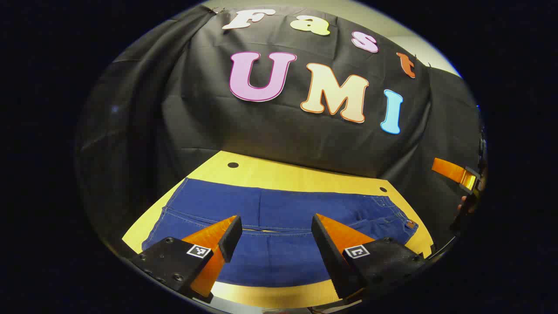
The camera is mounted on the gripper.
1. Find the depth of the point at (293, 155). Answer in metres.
0.670 metres
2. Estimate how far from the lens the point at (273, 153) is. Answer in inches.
26.5 inches
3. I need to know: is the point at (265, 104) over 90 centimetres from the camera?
no
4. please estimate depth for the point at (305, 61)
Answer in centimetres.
44.9 centimetres
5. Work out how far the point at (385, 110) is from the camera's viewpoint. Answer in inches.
20.3 inches
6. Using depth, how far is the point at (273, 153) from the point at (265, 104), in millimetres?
261 millimetres
